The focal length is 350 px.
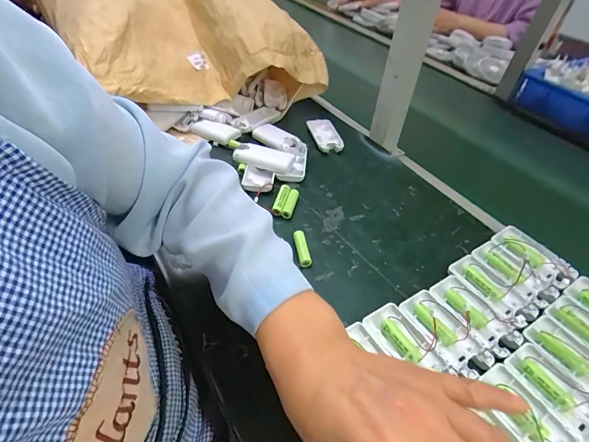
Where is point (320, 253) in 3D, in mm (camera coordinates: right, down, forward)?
(33, 41, 439)

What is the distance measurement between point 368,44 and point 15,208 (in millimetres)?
1044

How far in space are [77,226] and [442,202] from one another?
46.8 centimetres

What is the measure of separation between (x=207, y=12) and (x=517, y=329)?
65.2cm

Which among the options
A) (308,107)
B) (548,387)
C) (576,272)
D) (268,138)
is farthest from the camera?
(308,107)

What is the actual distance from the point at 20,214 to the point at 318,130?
1.658 feet

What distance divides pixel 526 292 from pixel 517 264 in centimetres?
3.4

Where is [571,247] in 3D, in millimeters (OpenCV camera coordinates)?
(379, 36, 479)

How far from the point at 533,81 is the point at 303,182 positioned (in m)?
0.597

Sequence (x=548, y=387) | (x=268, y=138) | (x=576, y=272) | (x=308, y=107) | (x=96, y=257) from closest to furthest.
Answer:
(x=96, y=257)
(x=548, y=387)
(x=576, y=272)
(x=268, y=138)
(x=308, y=107)

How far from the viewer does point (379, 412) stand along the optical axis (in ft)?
0.627

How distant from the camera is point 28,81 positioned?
7.51 inches

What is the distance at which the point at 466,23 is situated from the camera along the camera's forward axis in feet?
3.430

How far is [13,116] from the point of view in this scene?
186mm

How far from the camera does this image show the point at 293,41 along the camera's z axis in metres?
0.618

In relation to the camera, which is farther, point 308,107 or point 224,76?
point 308,107

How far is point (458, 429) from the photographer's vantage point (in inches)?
7.42

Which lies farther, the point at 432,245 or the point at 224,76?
the point at 224,76

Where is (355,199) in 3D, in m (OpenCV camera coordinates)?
(0.089, -0.031, 0.516)

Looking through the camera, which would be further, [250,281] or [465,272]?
[465,272]

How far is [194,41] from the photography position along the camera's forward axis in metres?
0.639

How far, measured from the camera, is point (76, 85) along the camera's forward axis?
215mm

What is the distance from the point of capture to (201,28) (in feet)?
2.061
